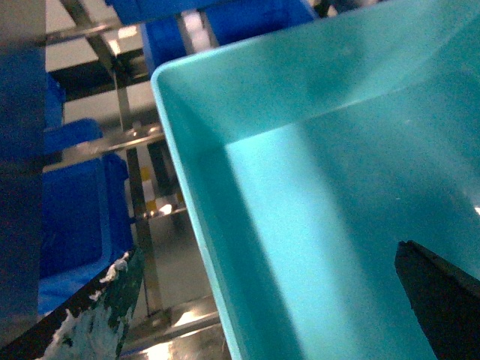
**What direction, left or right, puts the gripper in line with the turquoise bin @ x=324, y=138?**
It's right for the turquoise bin @ x=324, y=138.

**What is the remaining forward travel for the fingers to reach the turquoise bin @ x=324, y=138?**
I'd say 19.6 centimeters.

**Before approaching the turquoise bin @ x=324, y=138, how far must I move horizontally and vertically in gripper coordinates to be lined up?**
It's 6.9 centimeters right and 3.8 centimeters down.

